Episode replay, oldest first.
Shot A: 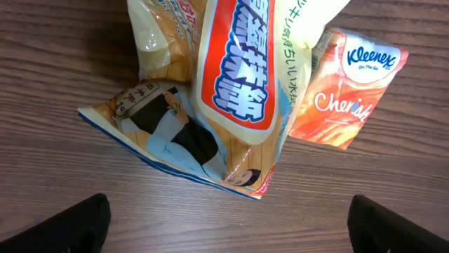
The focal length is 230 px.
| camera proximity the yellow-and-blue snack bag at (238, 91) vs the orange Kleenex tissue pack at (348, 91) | yellow-and-blue snack bag |
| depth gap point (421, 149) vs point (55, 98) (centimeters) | 6.0 |
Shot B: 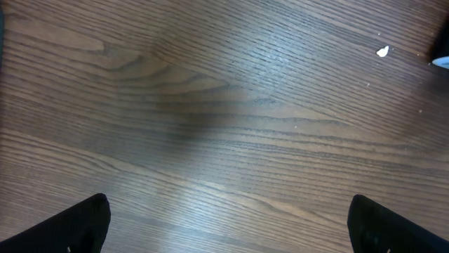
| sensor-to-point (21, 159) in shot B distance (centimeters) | 26.1 |
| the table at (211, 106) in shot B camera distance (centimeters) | 25.3 |
